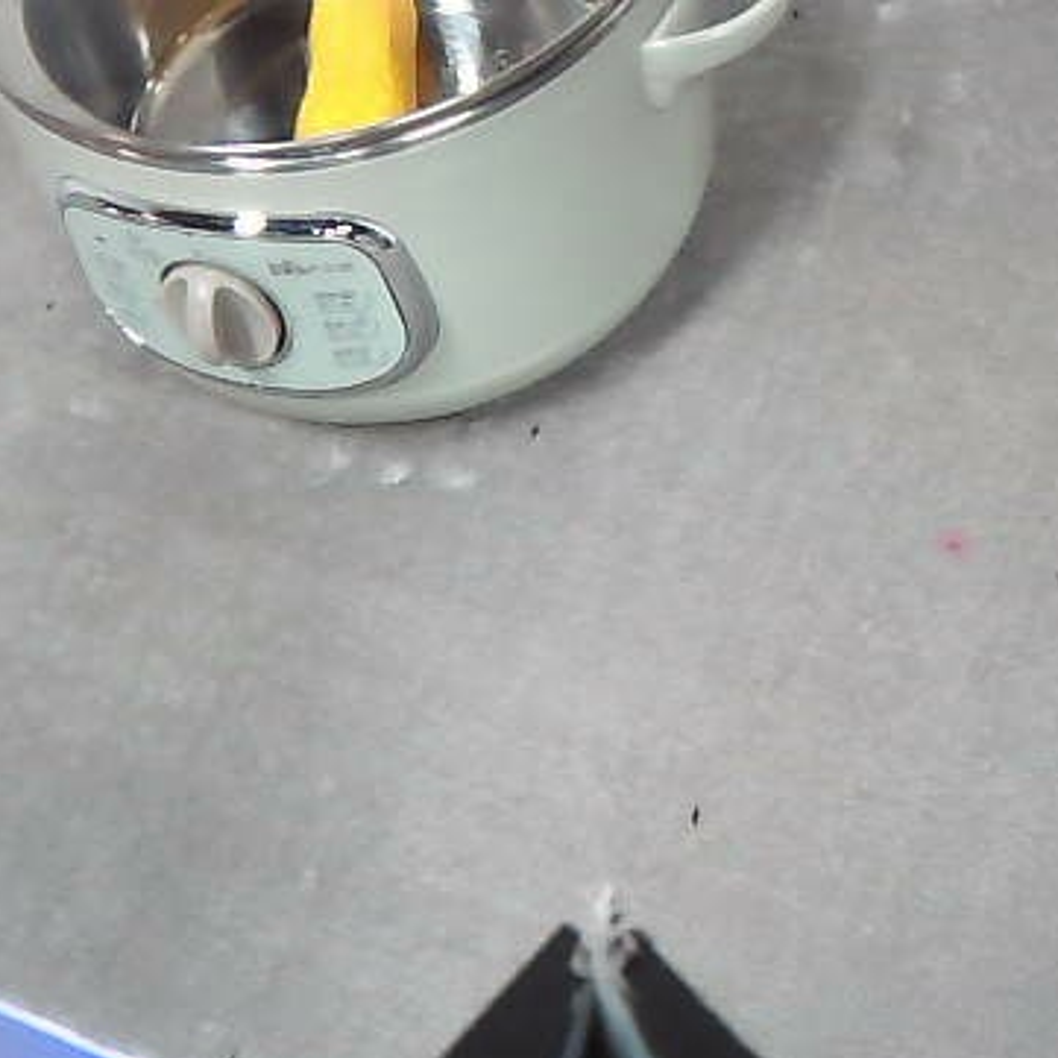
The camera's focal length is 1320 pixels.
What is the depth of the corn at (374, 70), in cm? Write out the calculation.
Real size ≈ 3.9 cm
Edges: (309, 70), (417, 70)
Size in the image = 417 − 309 = 108 px
Distance = focal length × real size ÷ size in the image = 1320 × 3.9 ÷ 108 = 47.7 cm
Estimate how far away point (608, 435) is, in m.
0.487
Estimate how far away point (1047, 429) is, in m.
0.468
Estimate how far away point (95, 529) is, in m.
0.490
